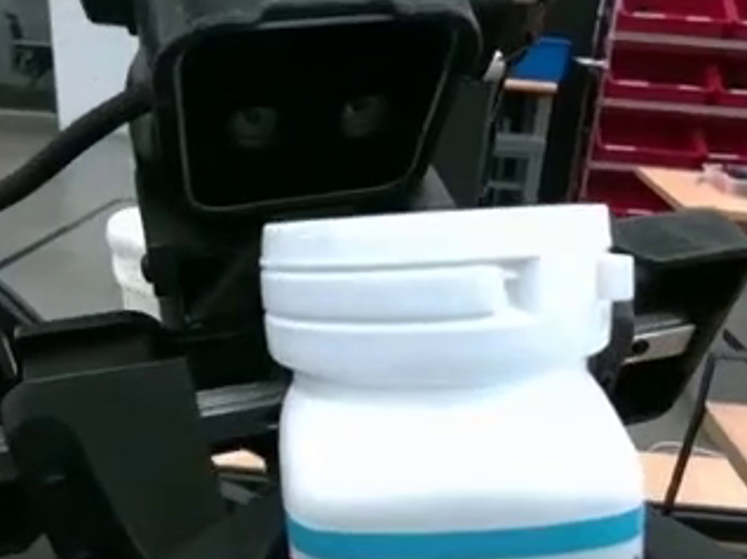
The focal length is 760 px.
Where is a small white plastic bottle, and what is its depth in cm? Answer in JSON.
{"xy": [463, 489], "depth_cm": 7.2}
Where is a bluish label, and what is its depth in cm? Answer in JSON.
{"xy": [536, 541], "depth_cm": 7.3}
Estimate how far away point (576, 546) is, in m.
0.073
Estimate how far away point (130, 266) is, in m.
2.278
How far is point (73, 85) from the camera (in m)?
4.947
